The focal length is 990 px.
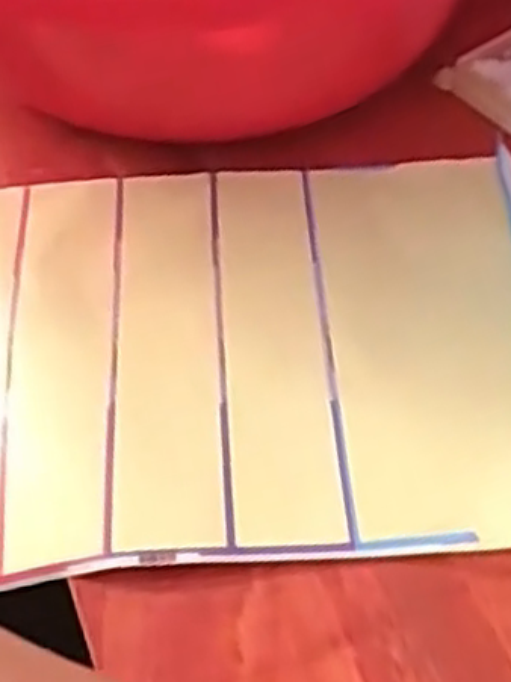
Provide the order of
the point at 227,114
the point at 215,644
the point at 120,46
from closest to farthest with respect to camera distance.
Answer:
the point at 215,644 → the point at 120,46 → the point at 227,114

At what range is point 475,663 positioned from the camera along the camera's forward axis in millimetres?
313

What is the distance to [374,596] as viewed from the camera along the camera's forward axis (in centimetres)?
32.3

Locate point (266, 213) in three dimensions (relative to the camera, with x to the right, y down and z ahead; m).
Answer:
(0.005, -0.056, 0.436)

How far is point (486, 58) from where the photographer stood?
456 mm

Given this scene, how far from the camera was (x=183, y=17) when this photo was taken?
32.4cm

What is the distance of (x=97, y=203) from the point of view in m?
0.427

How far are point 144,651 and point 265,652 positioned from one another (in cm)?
3.7

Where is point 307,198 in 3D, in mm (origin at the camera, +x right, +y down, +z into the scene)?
(22, -61, 424)

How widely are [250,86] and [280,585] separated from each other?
19.0 centimetres

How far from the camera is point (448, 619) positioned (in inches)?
12.58

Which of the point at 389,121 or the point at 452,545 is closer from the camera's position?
the point at 452,545

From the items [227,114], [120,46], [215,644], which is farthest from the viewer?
[227,114]

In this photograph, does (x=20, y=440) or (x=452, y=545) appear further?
(x=20, y=440)

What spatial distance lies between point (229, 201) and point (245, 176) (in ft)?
0.051

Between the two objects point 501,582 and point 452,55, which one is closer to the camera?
point 501,582

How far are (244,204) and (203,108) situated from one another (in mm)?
48

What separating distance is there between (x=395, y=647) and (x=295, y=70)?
21.4 cm

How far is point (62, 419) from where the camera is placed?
1.428 feet

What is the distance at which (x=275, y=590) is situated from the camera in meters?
0.327

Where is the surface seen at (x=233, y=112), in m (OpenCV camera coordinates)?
(-0.009, -0.096, 0.411)

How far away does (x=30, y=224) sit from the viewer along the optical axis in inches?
15.67

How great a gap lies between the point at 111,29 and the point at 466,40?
18.6cm
